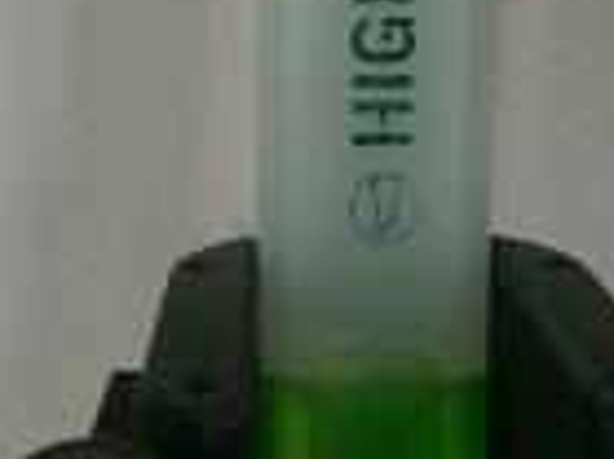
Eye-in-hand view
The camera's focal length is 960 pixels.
How do the point at (121,280) and the point at (395,130) compare, which is closer to the camera?
the point at (395,130)
How do the point at (236,187) and the point at (532,425) compare, which is closer to the camera?
the point at (532,425)
How do the point at (170,55) and the point at (276,328) compare, which is closer to the camera?
the point at (276,328)
What is the depth value of the point at (165,421)? Give it in cm.
approx. 7.1 centimeters
Estimate the real-world distance between the point at (236,187) and the point at (276,328). Give it in cm.
approx. 7.2 centimeters
